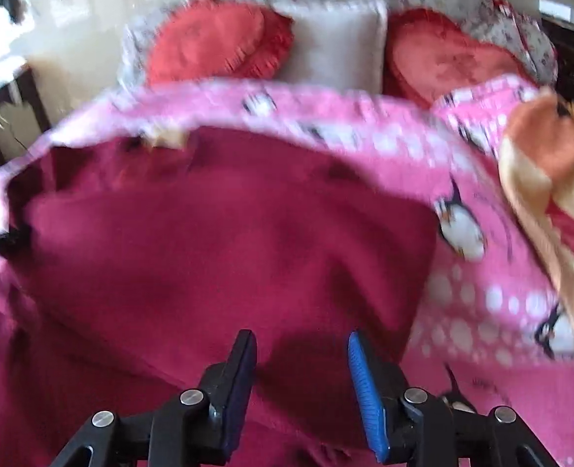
The distance between the lens and the pink blanket seen at (492, 306) is 15.7 cm.
The camera's distance to the spot at pixel (528, 423) comes out to 12.1 cm.
Of the spot at pixel (66, 376) and the spot at pixel (406, 320), the more remote from the camera is the spot at pixel (66, 376).
The spot at pixel (352, 261) and the spot at pixel (269, 379) differ in depth, and the closer of them is the spot at pixel (269, 379).
Measured in 3D, the distance from the pink blanket seen at (492, 306) to the spot at pixel (406, 320) is 8.1 cm.
The vector from the spot at pixel (438, 115) to the spot at pixel (352, 261) has a length of 34.9 cm.
Comparing the spot at pixel (214, 336) with the spot at pixel (438, 115), the nearer to the camera is the spot at pixel (214, 336).
